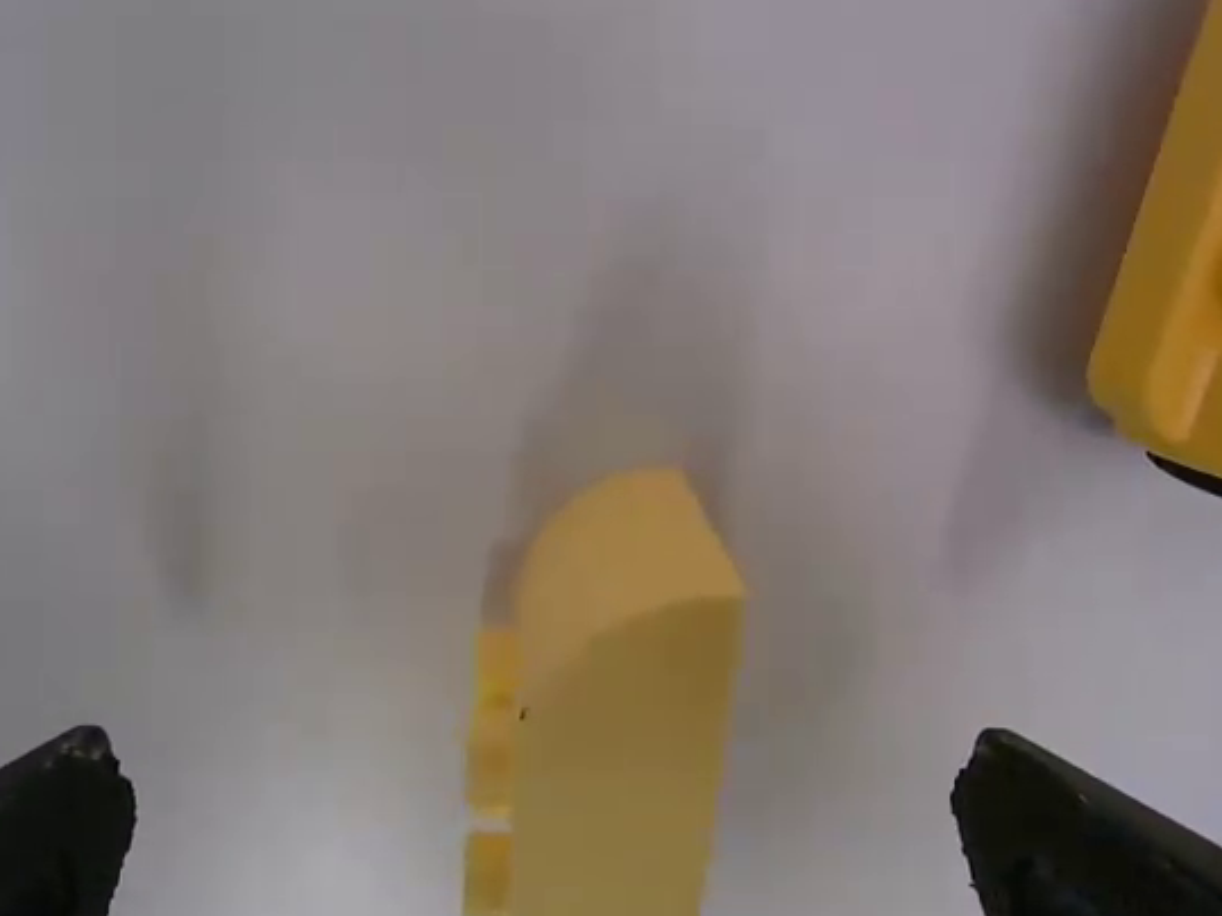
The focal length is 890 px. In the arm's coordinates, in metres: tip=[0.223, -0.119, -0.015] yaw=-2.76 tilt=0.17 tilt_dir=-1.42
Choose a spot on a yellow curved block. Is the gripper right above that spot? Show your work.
Yellow curved block: at (608, 679)
Spot straight below the gripper: (538, 780)
Error right in the picture: about 0.005 m
Error up in the picture: about 0.022 m
Picture right, in the arm's axes = (cos(yaw), sin(yaw)) = (cos(-2.76), sin(-2.76)) = (-0.928, -0.372)
Picture up, in the arm's axes = (-sin(yaw), cos(yaw)) = (0.372, -0.928)
Move = error right * picture right + error up * picture up = 0.005 * (-0.928, -0.372) + 0.022 * (0.372, -0.928) = (0.004, -0.022) m
Target = tip + move = (0.223, -0.119) + (0.004, -0.022) = (0.227, -0.141) m
Distance to move = sqrt(0.004^2 + (-0.022)^2) = 0.022 m
Lined up (within 0.02 m)? 0.022 >= 0.02, so no
